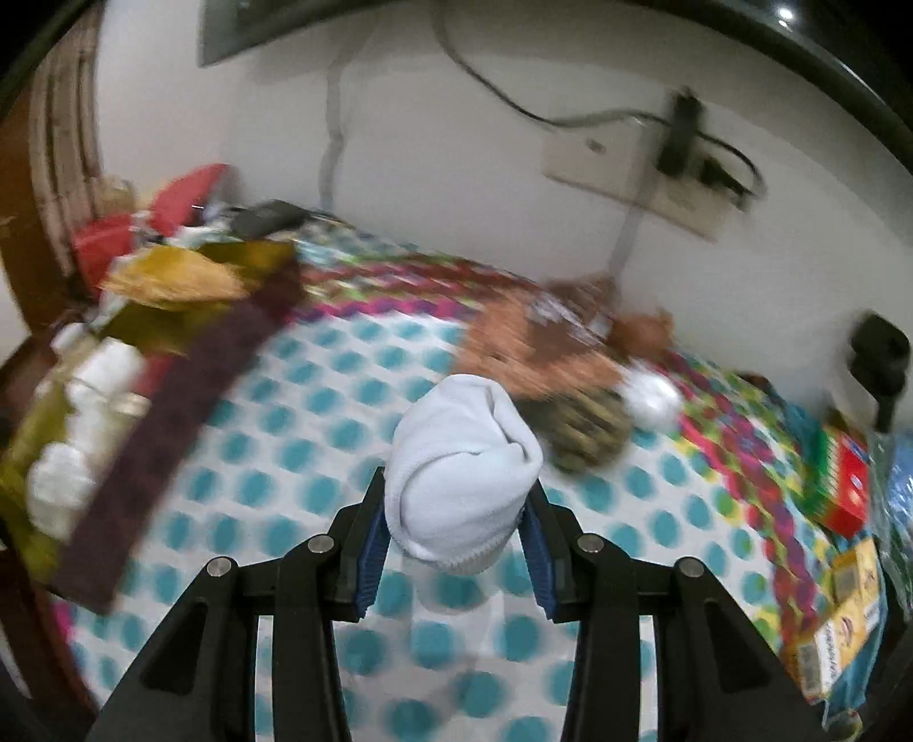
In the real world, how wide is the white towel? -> That'd be about 44 millimeters.
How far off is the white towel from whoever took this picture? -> It's roughly 93 millimeters from the lens.
